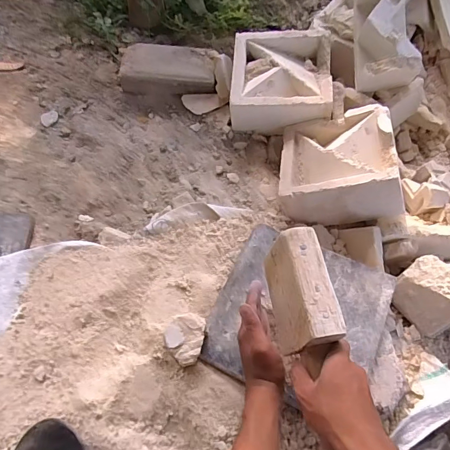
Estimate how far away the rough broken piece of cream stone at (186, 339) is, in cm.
57.1
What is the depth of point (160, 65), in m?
0.87
